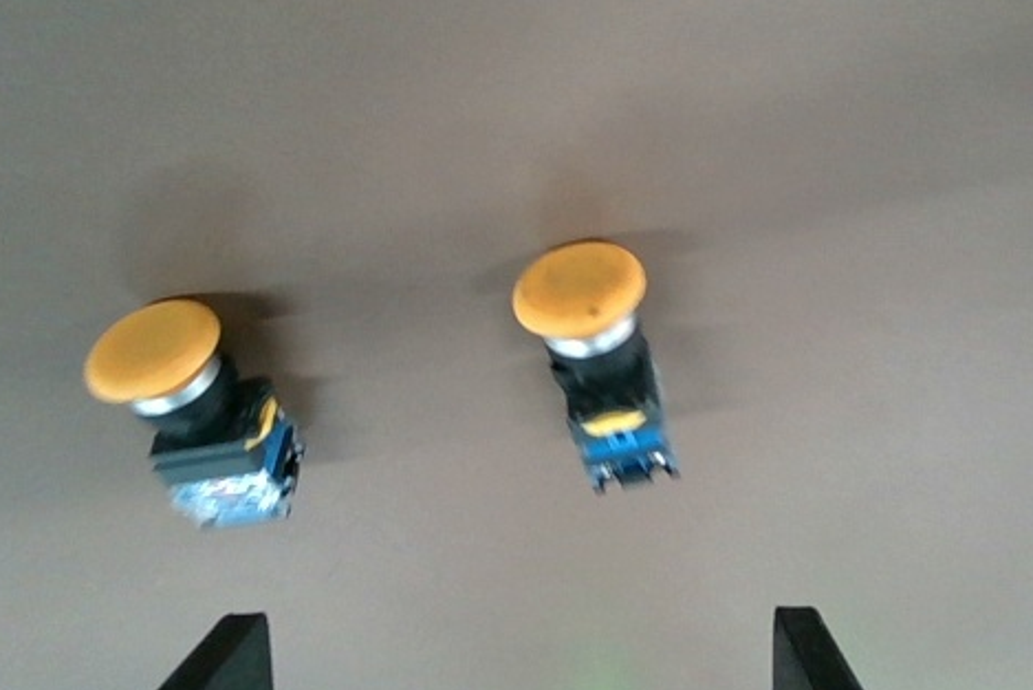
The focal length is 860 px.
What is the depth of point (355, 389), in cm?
29.7
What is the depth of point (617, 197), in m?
0.254
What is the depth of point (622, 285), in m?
0.248
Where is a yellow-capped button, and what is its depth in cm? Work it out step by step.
Location: (157, 351)
Endpoints: (85, 374), (219, 330)
Apparent span = sqrt((219 - 85)**2 + (374 - 330)**2) = 141 px
Physical span ~ 4.0 cm
Depth = focal length * physical span / apparent span = 860 * 4.0 / 141 = 24.4 cm
